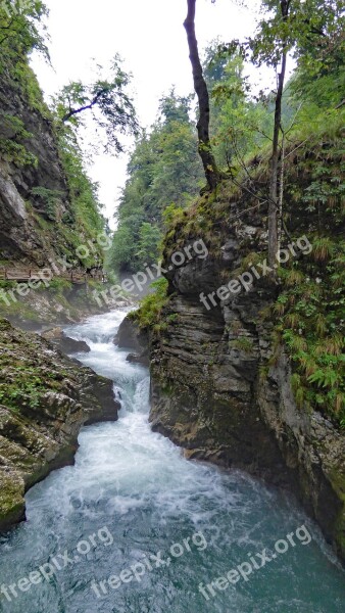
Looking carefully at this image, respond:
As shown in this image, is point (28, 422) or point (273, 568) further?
point (28, 422)

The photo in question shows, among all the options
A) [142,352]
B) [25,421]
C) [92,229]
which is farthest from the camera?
[92,229]

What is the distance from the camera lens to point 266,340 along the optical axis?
23.5 feet

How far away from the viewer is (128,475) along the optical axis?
8.05 metres

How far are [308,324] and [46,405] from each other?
6.21 metres

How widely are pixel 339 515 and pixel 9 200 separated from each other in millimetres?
20400

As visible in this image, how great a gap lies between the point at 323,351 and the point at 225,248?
385cm

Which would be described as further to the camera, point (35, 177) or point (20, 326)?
point (35, 177)

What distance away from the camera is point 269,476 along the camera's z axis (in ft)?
24.8

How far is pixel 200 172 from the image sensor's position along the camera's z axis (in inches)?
1089

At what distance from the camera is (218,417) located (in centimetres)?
828

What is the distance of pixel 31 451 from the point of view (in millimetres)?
6301

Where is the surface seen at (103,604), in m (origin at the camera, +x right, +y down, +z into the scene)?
(-1.09, 4.69, 4.77)

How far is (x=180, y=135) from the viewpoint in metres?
26.2

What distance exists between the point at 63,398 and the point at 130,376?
6528mm

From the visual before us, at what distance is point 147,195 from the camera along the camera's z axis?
34.3m

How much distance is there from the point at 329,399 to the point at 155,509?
15.1 feet

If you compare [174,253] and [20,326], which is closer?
[174,253]

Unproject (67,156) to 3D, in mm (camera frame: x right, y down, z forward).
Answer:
(-8539, -12205, 24719)

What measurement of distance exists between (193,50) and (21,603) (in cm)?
1297

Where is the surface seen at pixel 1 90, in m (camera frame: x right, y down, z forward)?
(-10.46, -13.21, 18.53)

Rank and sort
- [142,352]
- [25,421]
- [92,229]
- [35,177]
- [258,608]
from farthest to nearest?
[92,229] > [35,177] > [142,352] > [25,421] > [258,608]

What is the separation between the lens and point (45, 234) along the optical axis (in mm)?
21500
